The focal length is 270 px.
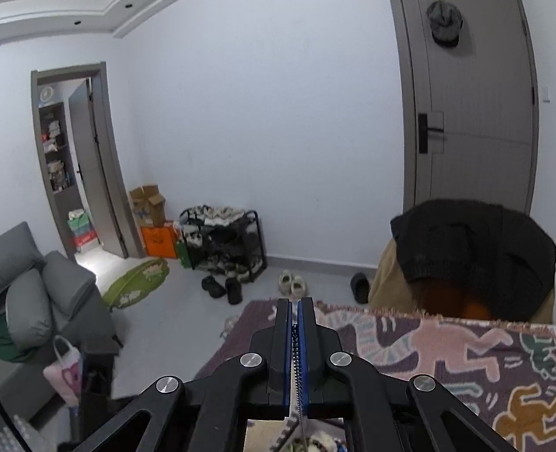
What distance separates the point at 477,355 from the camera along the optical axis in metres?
0.35

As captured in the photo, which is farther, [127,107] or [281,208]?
[127,107]

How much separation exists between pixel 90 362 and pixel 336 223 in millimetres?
1740

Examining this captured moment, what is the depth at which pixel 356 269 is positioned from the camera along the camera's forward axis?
72.98 inches

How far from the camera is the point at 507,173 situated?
3.818 ft

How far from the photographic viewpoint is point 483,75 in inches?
39.88

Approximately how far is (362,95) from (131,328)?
2.13 meters

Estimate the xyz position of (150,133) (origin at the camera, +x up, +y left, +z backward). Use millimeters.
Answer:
(841, 1154, -2156)

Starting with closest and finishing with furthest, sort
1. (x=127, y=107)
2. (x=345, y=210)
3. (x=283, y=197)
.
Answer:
(x=345, y=210) < (x=283, y=197) < (x=127, y=107)

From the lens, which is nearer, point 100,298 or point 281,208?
point 100,298

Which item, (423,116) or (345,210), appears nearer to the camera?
(423,116)

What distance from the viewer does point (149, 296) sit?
6.407 feet

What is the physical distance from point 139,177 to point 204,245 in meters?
1.12

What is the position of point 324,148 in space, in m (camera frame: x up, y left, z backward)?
(0.485, -0.286, -1.630)

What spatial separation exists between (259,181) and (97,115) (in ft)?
6.02

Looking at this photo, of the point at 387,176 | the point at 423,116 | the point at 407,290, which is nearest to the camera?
the point at 407,290

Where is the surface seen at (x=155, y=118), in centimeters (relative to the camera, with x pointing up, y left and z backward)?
(95.0, 107.9, -206.9)

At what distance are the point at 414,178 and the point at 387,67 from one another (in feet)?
2.25

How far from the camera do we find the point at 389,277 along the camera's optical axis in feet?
2.06

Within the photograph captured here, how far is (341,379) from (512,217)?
73.8 centimetres

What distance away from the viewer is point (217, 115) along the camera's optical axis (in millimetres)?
1827

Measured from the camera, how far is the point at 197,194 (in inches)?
86.67

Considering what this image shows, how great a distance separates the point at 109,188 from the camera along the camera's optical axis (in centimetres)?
237.5
